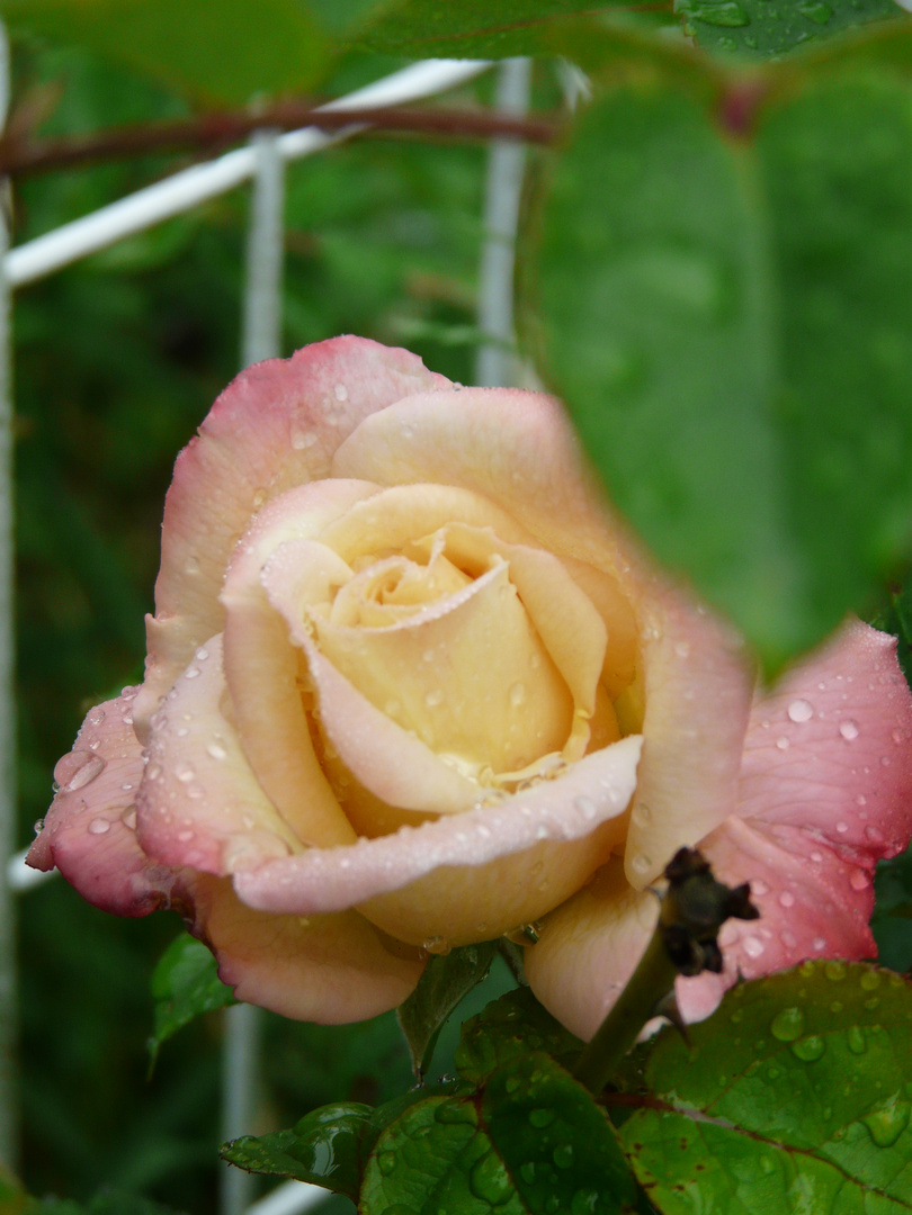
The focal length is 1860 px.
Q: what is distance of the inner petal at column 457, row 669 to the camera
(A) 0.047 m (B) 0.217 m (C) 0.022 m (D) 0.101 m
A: (B) 0.217 m
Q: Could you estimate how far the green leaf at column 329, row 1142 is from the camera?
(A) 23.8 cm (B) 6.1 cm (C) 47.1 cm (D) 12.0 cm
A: (A) 23.8 cm
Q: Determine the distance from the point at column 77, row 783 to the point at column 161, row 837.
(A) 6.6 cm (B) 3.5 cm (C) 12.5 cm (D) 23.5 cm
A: (B) 3.5 cm
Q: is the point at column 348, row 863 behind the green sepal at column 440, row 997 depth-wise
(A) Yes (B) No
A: (B) No
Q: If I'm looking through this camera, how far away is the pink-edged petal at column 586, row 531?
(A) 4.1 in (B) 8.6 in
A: (B) 8.6 in
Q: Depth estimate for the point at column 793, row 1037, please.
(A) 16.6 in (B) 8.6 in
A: (B) 8.6 in
